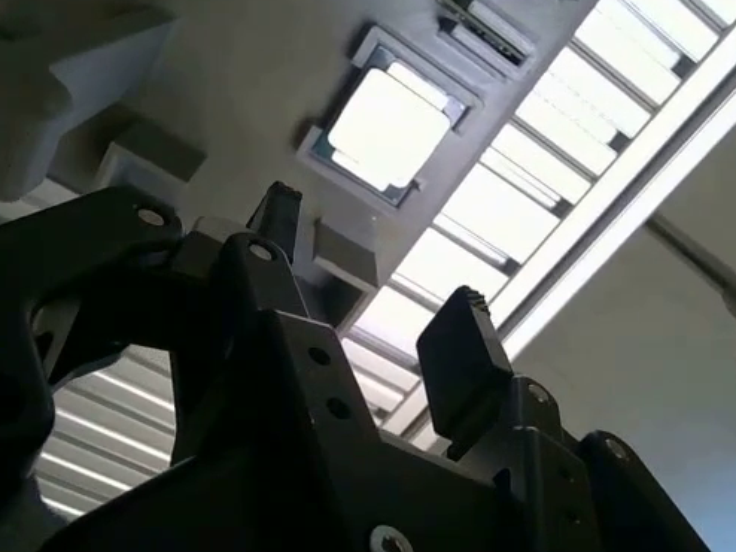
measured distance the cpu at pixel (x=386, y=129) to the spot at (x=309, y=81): 40 mm
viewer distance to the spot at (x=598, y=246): 308 mm
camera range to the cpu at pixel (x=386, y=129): 252 mm
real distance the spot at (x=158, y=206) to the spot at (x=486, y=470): 75 mm
